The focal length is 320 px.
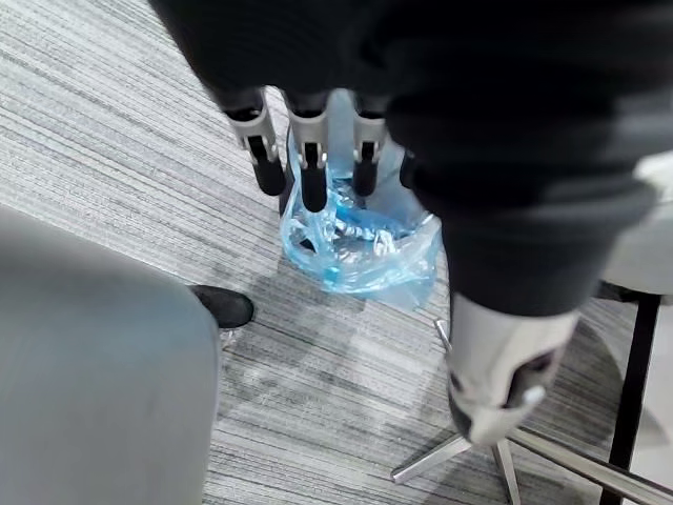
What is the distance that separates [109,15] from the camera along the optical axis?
1.688 ft

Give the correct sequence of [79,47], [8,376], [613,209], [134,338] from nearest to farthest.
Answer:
[613,209]
[8,376]
[134,338]
[79,47]

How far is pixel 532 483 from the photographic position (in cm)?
71.6

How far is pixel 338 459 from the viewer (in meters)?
0.578

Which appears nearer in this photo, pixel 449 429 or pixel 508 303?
pixel 508 303

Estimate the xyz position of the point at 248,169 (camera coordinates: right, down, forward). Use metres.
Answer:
(-0.174, -0.162, 0.568)

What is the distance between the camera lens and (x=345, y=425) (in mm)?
588

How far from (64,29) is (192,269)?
1.392 ft

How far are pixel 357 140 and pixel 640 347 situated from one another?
1.031 meters

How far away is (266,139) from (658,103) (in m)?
0.128

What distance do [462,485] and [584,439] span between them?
14.51 inches

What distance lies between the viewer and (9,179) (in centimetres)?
45.1

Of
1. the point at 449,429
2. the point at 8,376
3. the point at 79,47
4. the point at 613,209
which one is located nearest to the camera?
the point at 613,209

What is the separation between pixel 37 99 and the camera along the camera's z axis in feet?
1.545

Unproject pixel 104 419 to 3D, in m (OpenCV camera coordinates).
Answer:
(-0.116, 0.076, 0.151)

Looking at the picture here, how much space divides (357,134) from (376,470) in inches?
25.40

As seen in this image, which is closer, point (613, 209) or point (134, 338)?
point (613, 209)

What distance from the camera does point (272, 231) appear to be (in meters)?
0.571

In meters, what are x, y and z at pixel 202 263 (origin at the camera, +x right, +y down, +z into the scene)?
(-0.239, 0.005, 0.528)

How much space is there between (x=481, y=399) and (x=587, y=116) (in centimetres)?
5.8

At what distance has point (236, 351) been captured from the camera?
0.535 meters

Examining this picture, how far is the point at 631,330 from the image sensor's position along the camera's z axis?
0.888 metres

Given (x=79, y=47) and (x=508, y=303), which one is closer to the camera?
(x=508, y=303)
